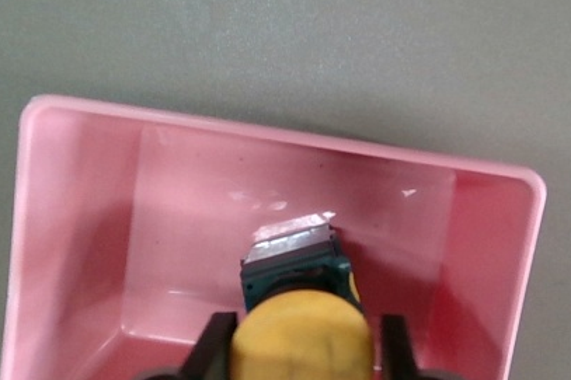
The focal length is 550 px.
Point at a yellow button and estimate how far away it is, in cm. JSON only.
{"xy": [303, 347], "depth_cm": 14.3}
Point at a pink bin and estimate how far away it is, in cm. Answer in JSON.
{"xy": [140, 204], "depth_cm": 21.4}
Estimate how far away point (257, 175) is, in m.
0.21
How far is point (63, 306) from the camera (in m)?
0.17
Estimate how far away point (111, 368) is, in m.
0.20
